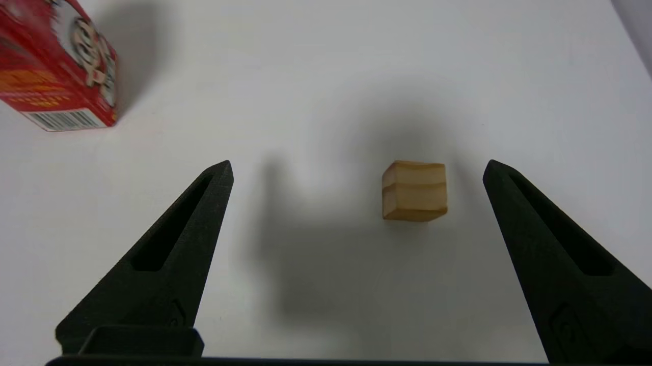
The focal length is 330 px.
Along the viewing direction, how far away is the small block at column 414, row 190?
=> 17 cm
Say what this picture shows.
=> The picture shows a black two-fingered gripper over a white surface with a small wooden block between its fingers and a red printed carton off to the upper left.
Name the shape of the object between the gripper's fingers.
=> Roughly a cube
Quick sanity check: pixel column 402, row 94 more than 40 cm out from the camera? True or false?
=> false
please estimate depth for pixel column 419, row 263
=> 19 cm
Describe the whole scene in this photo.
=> A small tan wooden block sits on a plain white surface between the two black fingers of a gripper. Part of a red carton with a cartoon picture and a barcode is visible in the upper left corner. Soft shadows fall across the surface.
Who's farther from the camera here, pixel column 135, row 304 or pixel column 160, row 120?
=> pixel column 160, row 120
